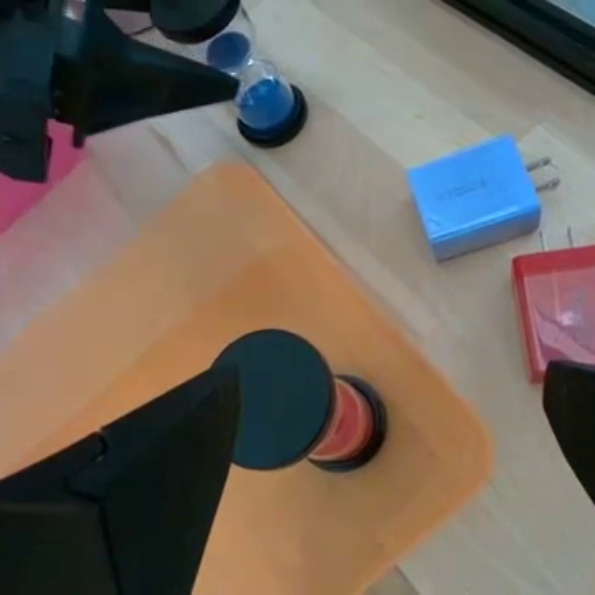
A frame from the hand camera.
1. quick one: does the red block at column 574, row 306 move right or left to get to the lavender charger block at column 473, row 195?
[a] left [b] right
[a]
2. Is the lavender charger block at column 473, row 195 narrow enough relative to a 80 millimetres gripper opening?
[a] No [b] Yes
[b]
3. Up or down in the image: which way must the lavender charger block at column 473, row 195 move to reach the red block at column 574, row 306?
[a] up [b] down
[b]
